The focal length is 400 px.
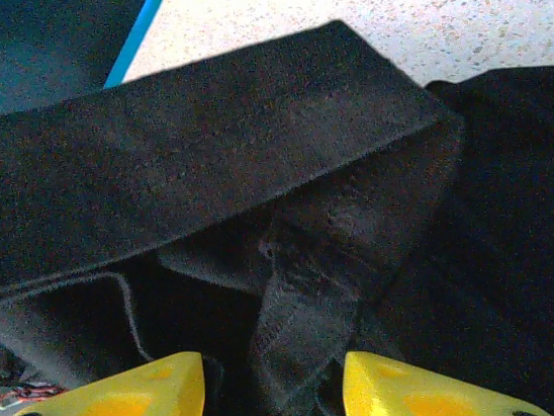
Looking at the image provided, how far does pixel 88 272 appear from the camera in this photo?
0.087 metres

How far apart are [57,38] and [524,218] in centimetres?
63.2

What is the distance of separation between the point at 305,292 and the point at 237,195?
0.092 feet

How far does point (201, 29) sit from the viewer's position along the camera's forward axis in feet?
1.538

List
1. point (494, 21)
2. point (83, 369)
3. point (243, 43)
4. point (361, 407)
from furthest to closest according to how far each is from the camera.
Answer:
point (243, 43) → point (494, 21) → point (83, 369) → point (361, 407)

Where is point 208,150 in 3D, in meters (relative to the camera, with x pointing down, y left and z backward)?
(-0.013, 0.015, -0.088)

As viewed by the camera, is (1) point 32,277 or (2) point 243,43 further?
(2) point 243,43

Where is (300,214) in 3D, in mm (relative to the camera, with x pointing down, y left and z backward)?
(2, -6, -100)

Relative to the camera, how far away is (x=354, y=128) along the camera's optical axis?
0.086 m

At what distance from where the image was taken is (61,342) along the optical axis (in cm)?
10.0

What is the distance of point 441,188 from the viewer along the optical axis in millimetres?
95

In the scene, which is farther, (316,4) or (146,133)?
(316,4)

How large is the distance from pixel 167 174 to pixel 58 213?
2.5 cm

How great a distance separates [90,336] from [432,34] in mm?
279

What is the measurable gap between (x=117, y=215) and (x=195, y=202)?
1.7 cm

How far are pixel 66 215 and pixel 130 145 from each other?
0.068ft

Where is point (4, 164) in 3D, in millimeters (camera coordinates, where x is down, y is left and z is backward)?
(-10, 62, -88)

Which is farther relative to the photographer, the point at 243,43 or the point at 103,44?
the point at 103,44

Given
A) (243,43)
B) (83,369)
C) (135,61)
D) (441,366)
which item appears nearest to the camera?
(83,369)

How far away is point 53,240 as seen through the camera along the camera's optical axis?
0.272 feet

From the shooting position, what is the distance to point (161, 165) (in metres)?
0.088

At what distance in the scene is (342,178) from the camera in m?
0.097

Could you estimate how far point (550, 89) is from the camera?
0.200 m
